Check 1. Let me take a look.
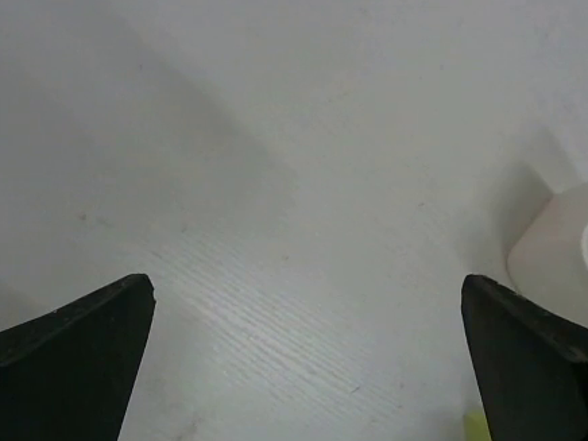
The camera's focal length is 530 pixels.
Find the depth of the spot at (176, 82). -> 24.2 centimeters
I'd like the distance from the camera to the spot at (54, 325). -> 10.6 centimeters
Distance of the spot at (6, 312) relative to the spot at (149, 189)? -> 7.0 centimeters
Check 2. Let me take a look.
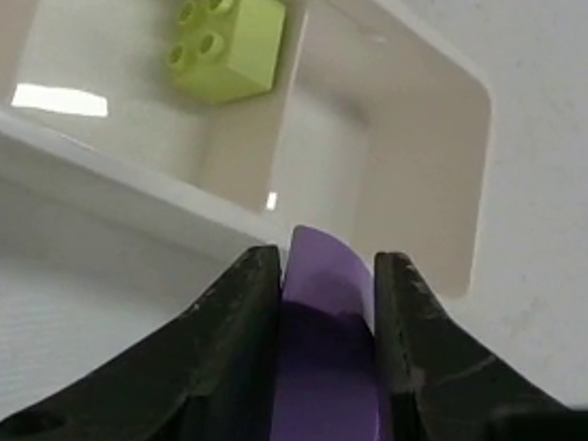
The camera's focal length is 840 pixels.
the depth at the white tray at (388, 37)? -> 29.8 centimeters
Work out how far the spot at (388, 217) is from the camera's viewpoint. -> 33.8 centimeters
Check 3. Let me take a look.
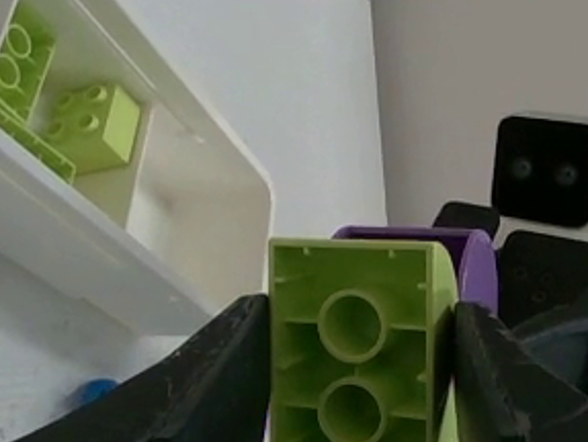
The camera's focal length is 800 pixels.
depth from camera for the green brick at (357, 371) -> 14.2 centimeters
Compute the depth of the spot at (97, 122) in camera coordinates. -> 35.5 centimeters
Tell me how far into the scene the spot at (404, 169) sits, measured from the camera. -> 89.8 centimeters
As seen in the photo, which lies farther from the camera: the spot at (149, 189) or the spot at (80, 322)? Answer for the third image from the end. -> the spot at (149, 189)
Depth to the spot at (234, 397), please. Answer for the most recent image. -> 11.2 centimeters
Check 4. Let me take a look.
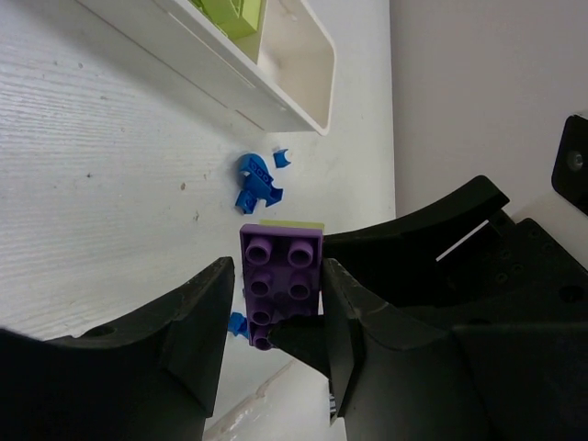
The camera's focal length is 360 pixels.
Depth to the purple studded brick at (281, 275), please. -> 14.7 centimeters
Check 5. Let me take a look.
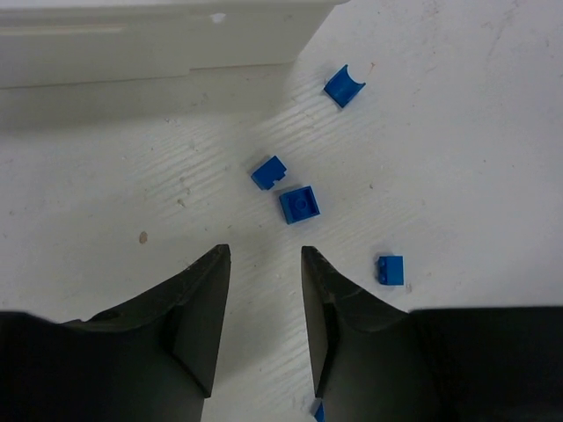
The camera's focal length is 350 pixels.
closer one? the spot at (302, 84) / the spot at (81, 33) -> the spot at (81, 33)
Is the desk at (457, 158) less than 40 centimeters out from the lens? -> yes
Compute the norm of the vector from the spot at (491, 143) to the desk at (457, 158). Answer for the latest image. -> 2.8 centimeters
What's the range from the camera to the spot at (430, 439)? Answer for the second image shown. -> 7.0 centimeters
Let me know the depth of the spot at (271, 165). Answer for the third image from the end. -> 59.5 centimeters
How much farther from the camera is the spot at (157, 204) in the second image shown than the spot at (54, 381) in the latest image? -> 18.2 centimeters
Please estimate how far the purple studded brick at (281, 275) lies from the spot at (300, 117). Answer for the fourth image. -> 18.7 centimeters
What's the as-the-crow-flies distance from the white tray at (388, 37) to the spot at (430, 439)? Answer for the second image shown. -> 24.4 centimeters
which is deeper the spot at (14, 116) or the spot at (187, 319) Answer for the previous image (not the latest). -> the spot at (14, 116)
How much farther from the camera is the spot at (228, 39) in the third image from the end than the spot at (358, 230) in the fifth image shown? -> 37.0 centimeters
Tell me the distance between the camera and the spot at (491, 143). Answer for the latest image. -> 21.4 centimeters
